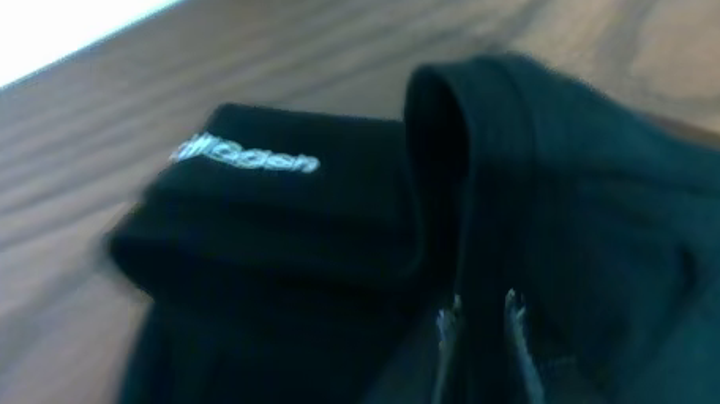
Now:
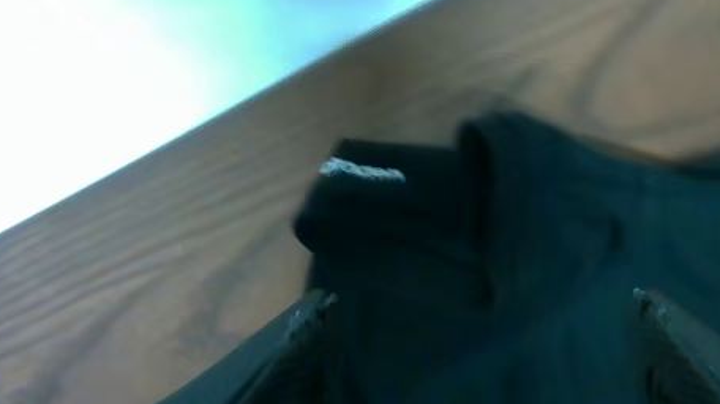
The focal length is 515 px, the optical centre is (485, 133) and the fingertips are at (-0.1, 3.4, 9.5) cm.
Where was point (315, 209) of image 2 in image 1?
[149, 225]
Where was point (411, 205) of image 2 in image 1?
[325, 218]
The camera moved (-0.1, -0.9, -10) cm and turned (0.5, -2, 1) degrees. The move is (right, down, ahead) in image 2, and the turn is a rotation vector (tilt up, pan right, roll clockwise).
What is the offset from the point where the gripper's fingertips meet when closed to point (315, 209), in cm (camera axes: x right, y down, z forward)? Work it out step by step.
Same point in image 1: (149, 225)
Lens distortion: small
Without the rotation = (149, 225) rotated by (-0.5, 2, -1) degrees = (175, 233)
Parallax in x = 175 - 315 = -140 px
Pixels from centre = 175 - 485 = -310 px
Depth = (focal length · move right - pixels from centre · move ahead) / parallax = (515 · (-0.1) - (-310) · (-10)) / (-140) = (-51.5 - 3100) / (-140) = -3151.5 / (-140) = 22.5 cm
Right of the camera = (x - centre x) · depth / focal length = (315 - 485) · 22.5 / 515 = -7.4 cm
Down from the camera = (y - centre y) · depth / focal length = (209 - 133) · 22.5 / 515 = 3.3 cm
From the fingertips = (right, down, depth) - fingertips = (-7.4, 3.3, 22.5) - (-0.1, 3.4, 9.5) = (-7.3, -0.1, 13.0) cm
Between the fingers? no
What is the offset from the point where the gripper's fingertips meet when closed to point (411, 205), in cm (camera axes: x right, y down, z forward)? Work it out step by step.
Same point in image 1: (325, 218)
Lens distortion: small
Without the rotation = (325, 218) rotated by (-0.5, 2, -1) degrees = (346, 224)
Parallax in x = 346 - 411 = -65 px
Pixels from centre = 346 - 485 = -139 px
Depth = (focal length · move right - pixels from centre · move ahead) / parallax = (515 · (-0.1) - (-139) · (-10)) / (-65) = (-51.5 - 1390) / (-65) = -1441.5 / (-65) = 22.2 cm
Right of the camera = (x - centre x) · depth / focal length = (411 - 485) · 22.2 / 515 = -3.2 cm
Down from the camera = (y - centre y) · depth / focal length = (205 - 133) · 22.2 / 515 = 3.1 cm
From the fingertips = (right, down, depth) - fingertips = (-3.2, 3.1, 22.2) - (-0.1, 3.4, 9.5) = (-3.1, -0.3, 12.7) cm
Between the fingers? no
